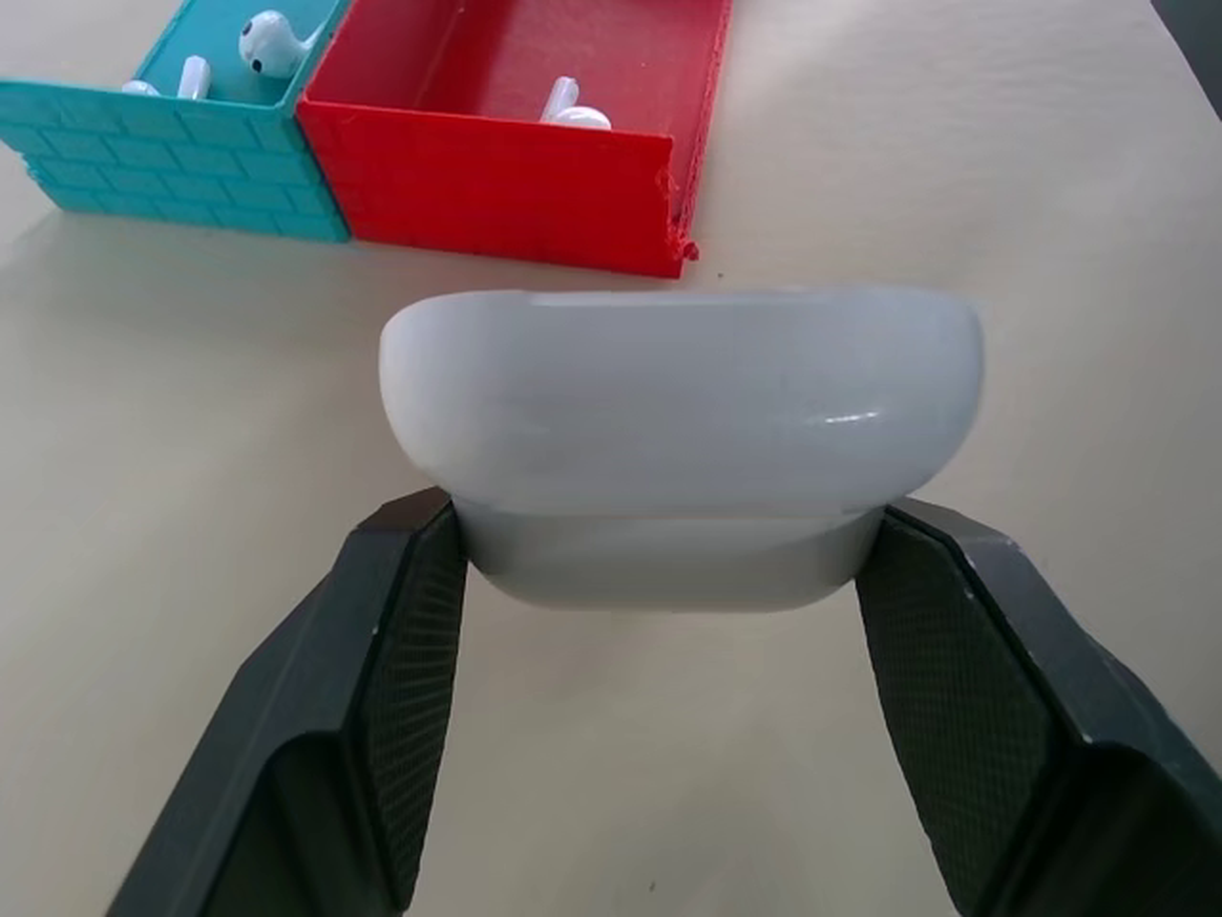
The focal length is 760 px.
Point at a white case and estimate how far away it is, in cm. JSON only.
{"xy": [680, 438], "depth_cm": 7.1}
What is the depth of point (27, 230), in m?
0.224
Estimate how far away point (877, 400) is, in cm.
7.1
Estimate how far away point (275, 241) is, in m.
0.213
